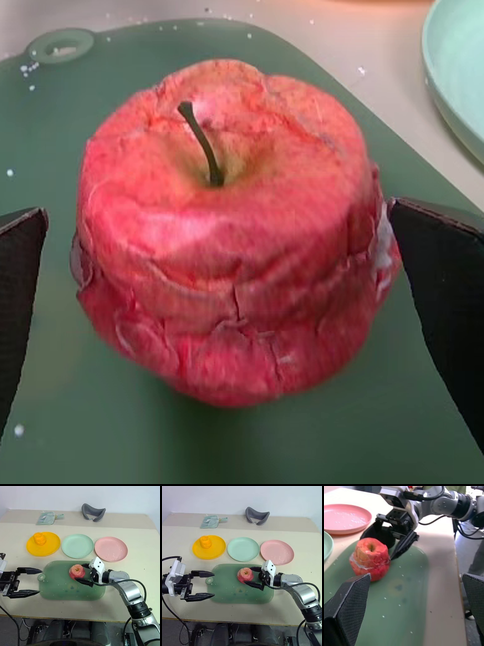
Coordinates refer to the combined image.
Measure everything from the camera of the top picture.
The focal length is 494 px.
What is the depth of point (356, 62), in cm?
22.8
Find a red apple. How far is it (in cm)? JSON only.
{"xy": [228, 225], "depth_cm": 8.7}
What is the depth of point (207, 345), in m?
0.095
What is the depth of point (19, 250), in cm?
8.5
